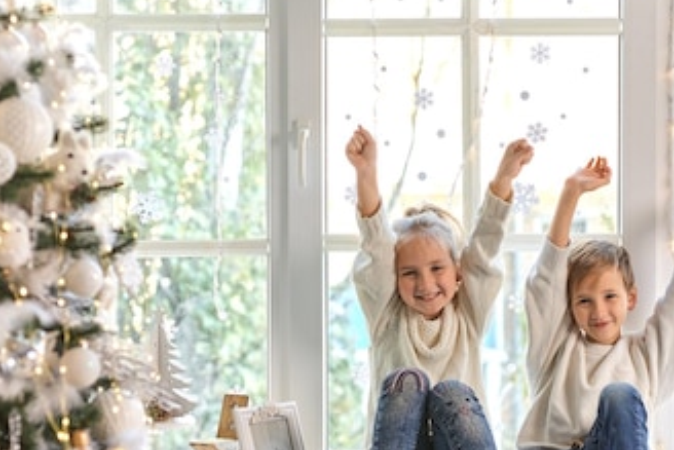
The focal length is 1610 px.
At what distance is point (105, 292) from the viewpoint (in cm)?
213

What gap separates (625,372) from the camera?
293cm

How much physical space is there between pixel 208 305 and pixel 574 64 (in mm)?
854

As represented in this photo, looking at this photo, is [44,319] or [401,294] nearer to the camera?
[44,319]

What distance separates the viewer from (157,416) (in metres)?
2.88

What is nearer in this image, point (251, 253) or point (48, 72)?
point (48, 72)

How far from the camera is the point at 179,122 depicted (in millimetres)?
3176

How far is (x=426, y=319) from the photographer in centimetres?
298

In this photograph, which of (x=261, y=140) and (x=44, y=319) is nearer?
(x=44, y=319)

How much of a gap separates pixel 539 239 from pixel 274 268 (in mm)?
519

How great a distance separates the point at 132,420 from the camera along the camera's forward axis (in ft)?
6.95

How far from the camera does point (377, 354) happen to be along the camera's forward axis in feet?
9.84

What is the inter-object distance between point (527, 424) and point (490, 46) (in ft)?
2.42

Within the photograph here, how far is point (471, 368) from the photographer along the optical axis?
2971mm

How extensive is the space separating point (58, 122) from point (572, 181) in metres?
1.16

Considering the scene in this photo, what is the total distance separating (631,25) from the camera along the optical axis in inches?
121

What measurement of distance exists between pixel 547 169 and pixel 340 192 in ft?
1.34

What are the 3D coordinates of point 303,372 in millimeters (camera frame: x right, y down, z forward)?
(-66, 288, 3133)

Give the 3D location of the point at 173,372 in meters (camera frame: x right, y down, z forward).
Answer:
(-0.30, 0.27, 2.93)

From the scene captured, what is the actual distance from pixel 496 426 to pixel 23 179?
1348 mm

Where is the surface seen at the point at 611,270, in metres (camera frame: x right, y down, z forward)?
(0.50, 0.08, 2.91)
